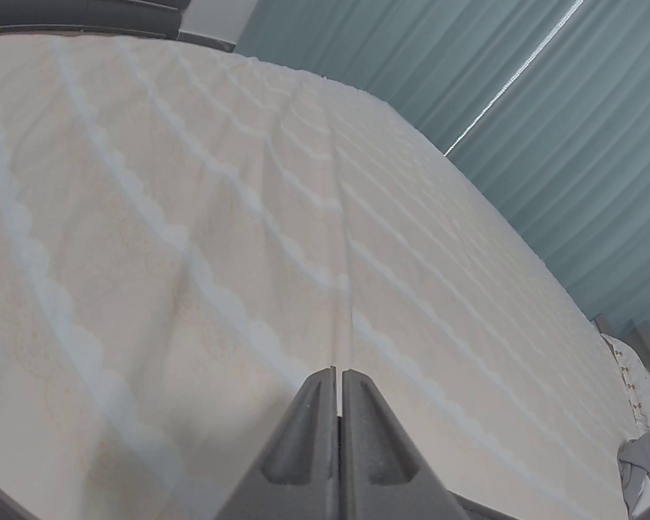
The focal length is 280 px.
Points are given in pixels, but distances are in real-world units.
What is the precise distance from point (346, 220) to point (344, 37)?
1.588 metres

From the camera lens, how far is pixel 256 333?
0.503ft

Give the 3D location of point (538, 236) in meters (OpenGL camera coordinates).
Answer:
(1.066, 0.101, -1.170)

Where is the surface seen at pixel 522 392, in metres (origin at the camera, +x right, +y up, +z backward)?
(0.230, -0.162, -0.270)

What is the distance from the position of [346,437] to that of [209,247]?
139 mm

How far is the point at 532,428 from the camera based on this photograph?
23.9 cm

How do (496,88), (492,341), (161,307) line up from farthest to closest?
(496,88), (492,341), (161,307)

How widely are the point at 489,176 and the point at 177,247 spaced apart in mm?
1436

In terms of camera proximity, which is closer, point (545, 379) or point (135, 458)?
point (135, 458)

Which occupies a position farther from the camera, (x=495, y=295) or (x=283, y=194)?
(x=495, y=295)

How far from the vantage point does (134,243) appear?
141mm

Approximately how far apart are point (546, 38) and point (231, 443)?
5.288 feet

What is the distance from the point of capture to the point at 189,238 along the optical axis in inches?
6.34

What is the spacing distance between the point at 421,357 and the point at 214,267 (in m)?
0.172

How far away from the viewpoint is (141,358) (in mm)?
111

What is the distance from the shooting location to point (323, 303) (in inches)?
7.59

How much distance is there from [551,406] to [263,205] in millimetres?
442

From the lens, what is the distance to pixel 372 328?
0.206 m

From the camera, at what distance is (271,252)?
0.644 ft

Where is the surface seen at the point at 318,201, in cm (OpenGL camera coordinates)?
(-0.6, 5.7, -26.6)

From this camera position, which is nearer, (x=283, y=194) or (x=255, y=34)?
(x=283, y=194)

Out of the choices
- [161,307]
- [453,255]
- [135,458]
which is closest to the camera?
[135,458]

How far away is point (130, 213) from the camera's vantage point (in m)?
0.149
